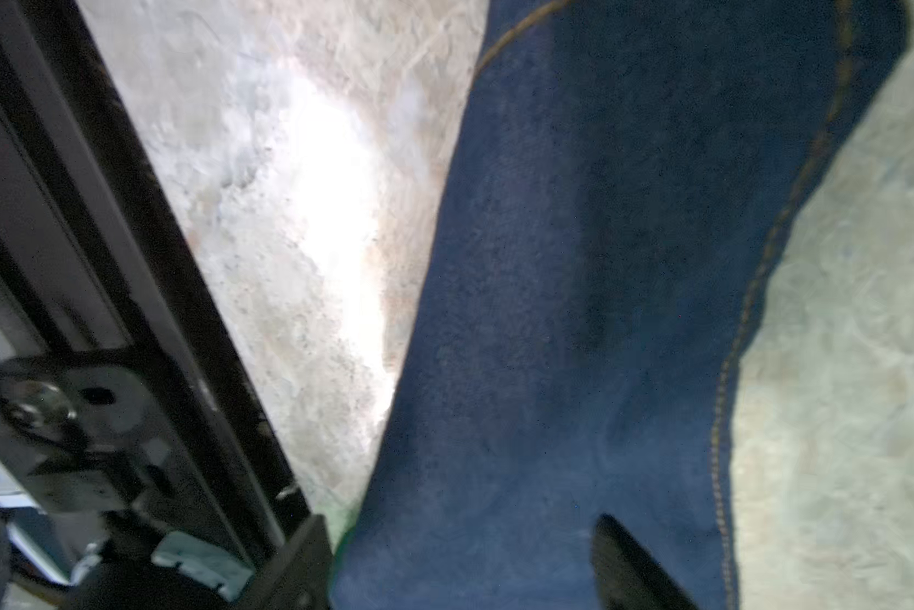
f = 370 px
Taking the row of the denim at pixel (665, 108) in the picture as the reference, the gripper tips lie below it.
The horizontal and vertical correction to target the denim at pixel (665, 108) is 46 millimetres to the right and 90 millimetres up.
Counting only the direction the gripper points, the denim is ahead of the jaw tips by 29 millimetres.
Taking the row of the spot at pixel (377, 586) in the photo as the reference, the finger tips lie above it.
